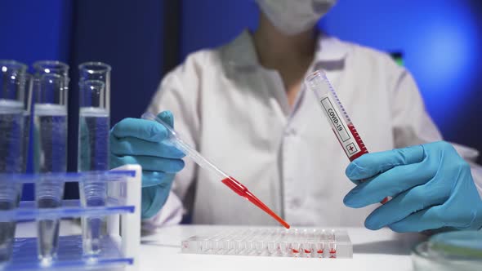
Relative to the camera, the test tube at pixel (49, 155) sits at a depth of 43.4 cm.
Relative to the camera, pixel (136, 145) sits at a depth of 58.4 cm.
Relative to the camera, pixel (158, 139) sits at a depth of 56.6 cm.
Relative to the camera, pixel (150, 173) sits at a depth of 59.3 cm.
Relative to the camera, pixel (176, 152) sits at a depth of 58.0 cm.
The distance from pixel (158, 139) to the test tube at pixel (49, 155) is 14.7 cm.
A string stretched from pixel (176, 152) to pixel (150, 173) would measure 3.7 cm.
